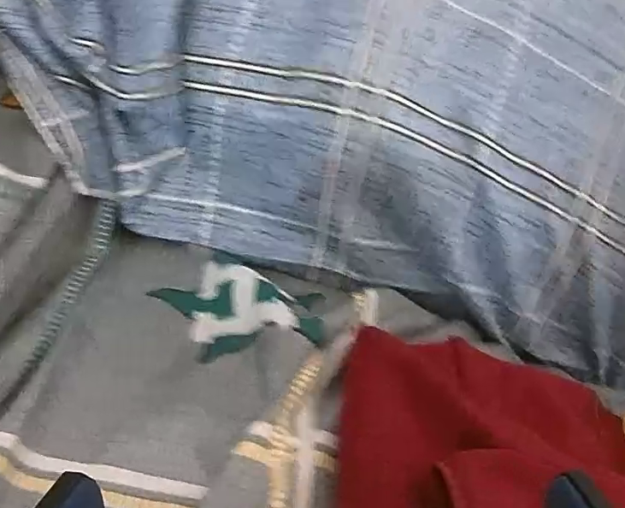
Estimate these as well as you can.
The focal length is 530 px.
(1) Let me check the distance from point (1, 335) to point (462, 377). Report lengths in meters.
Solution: 0.216
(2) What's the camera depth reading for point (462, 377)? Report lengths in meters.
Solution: 0.250
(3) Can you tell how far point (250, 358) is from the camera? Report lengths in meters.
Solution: 0.238
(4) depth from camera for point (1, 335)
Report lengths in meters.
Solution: 0.191
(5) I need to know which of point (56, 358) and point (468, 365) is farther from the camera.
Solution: point (468, 365)
